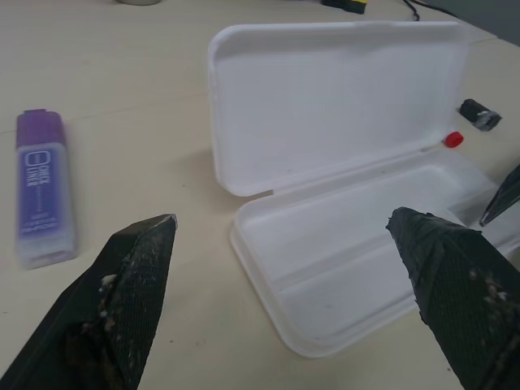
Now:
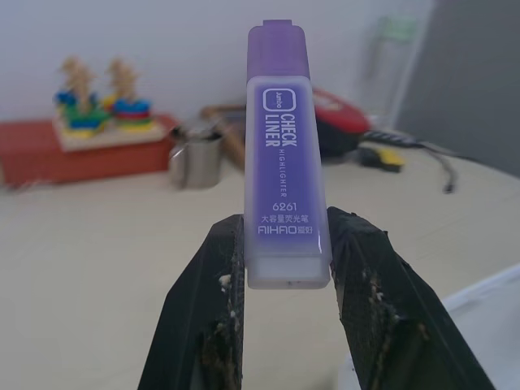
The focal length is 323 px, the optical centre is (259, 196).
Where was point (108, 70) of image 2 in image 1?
out of view
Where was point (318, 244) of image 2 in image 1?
moved
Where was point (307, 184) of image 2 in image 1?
moved
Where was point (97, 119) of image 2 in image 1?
out of view
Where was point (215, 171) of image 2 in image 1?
out of view
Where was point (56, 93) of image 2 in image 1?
out of view
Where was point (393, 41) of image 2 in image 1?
out of view
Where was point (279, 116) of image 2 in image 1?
moved
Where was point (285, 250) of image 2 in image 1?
moved
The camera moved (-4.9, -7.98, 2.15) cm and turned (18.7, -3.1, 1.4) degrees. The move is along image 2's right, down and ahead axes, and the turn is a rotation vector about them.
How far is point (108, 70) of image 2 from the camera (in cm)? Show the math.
Match in image 1: out of view, so can't triangulate
Depth ≈ 47.0 cm
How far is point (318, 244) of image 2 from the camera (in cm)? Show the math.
Match in image 1: it moved, so can't triangulate
Depth ≈ 9.2 cm
